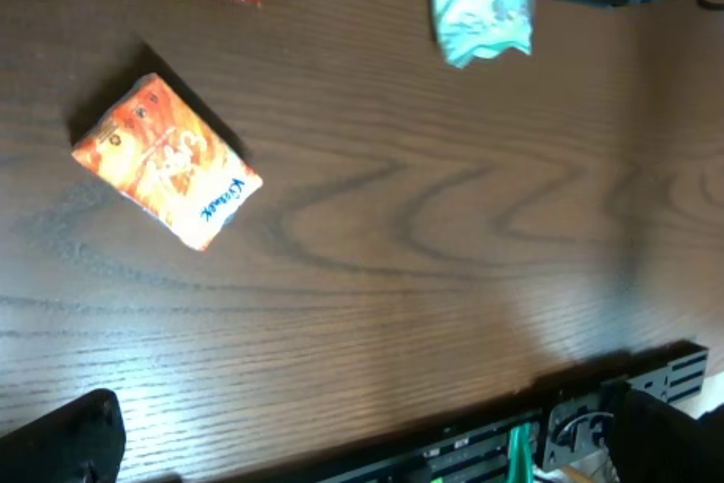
Prompt: Tell me which way, left or right, the TCP should go for the orange box near (152, 149).
A. left B. right
Response: A

Prompt: Tell me which way, left or right, the TCP should go for the teal packet near (481, 8).
A. left B. right
Response: B

Prompt: Along the approach direction, how far must the gripper still advance to reach the teal packet near (481, 8)?
A. 18.7 centimeters B. 30.0 centimeters C. 48.2 centimeters D. 11.6 centimeters
Response: B

Prompt: How far in the gripper's pointing direction does the orange box near (152, 149) lie beyond the fingertips?
A. 15.6 centimeters B. 3.7 centimeters C. 7.6 centimeters
Response: A

